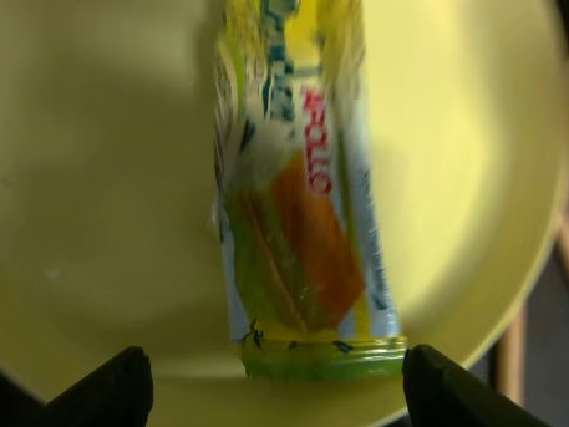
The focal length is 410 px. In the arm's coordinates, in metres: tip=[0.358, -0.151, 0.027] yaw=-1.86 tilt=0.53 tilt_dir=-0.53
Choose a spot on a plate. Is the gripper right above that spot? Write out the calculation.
Plate: at (45, 106)
Going straight down, the gripper lands at: (261, 346)
Error right in the picture ≈ -0.066 m
Error up in the picture ≈ 0.070 m
Picture right, in the arm's axes = (cos(yaw), sin(yaw)) = (cos(-1.86), sin(-1.86)) = (-0.285, -0.958)
Picture up, in the arm's axes = (-sin(yaw), cos(yaw)) = (0.958, -0.285)
Move = error right · picture right + error up · picture up = -0.066 · (-0.285, -0.958) + 0.070 · (0.958, -0.285) = (0.086, 0.043) m
Goal = tip + move = (0.358, -0.151) + (0.086, 0.043) = (0.444, -0.108) m
Length of the move = √(0.086² + 0.043²) = 0.096 m
Lined up (within 0.02 m)? 0.096 ≥ 0.02, so no
